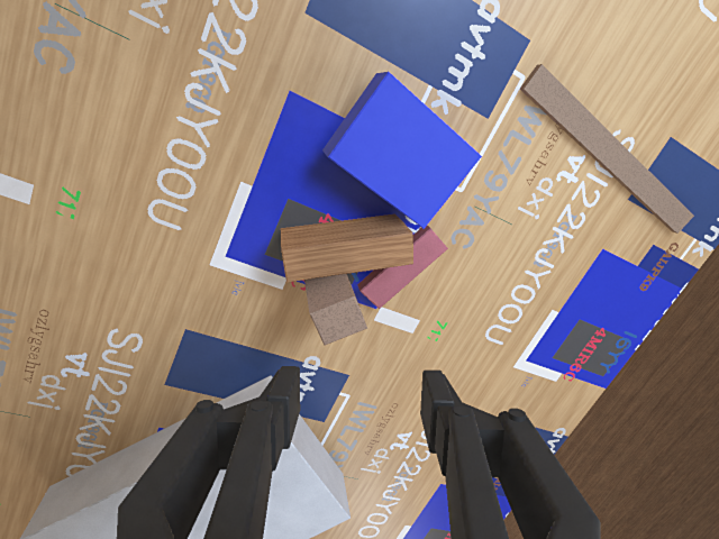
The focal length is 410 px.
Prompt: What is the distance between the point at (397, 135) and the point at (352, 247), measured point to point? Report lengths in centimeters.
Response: 6.6 cm

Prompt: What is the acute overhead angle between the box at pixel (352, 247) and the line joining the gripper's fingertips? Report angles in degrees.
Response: 5 degrees

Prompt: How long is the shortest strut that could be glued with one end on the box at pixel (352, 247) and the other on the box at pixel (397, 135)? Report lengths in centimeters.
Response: 0.5 cm

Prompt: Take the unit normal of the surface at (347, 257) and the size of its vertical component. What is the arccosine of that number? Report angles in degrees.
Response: 0 degrees

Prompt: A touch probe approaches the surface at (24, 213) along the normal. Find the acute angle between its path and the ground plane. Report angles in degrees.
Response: 90 degrees

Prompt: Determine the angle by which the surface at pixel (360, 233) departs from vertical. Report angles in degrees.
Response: 0 degrees

